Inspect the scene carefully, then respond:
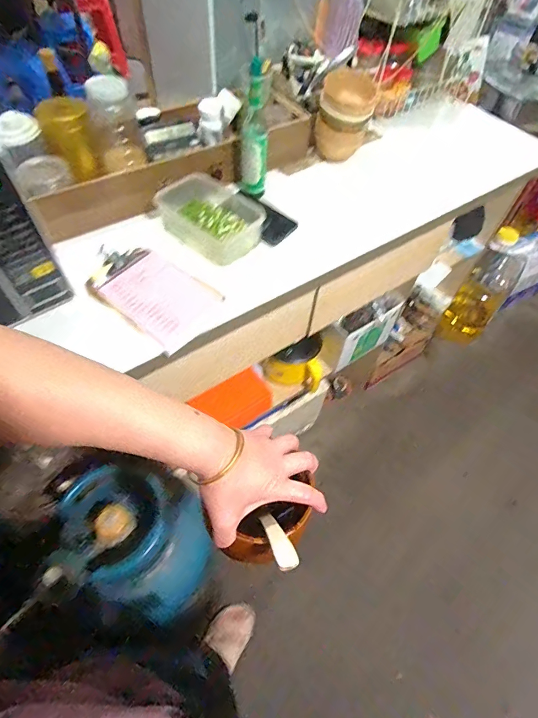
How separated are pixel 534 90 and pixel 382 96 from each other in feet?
2.317

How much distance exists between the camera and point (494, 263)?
1.510 m

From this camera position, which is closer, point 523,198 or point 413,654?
point 413,654

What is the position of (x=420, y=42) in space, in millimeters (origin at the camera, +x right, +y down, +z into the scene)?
(373, -780, 992)

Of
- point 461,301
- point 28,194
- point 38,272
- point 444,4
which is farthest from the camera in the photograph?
point 461,301

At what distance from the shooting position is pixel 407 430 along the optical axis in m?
1.523

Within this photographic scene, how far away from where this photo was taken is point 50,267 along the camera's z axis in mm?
579

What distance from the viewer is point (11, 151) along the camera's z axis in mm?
658

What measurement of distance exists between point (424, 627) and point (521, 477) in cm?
65.3

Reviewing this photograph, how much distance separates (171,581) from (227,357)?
0.443 meters

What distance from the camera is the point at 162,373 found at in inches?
26.04

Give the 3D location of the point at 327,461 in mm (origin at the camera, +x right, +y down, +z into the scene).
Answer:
(215, 378, 1487)

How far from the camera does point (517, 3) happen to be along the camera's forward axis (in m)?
1.354

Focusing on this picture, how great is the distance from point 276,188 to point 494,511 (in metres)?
1.399

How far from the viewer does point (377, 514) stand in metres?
1.388

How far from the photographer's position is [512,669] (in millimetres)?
1379

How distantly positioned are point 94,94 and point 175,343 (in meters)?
0.490

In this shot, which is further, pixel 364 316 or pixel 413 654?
pixel 413 654

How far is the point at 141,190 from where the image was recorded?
77.4cm

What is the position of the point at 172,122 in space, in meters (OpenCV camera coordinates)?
(-0.205, -0.502, 0.852)

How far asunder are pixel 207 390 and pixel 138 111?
56.5cm

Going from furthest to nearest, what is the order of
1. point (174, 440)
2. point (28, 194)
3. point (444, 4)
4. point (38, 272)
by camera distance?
point (444, 4), point (28, 194), point (38, 272), point (174, 440)

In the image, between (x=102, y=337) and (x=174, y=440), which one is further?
(x=102, y=337)
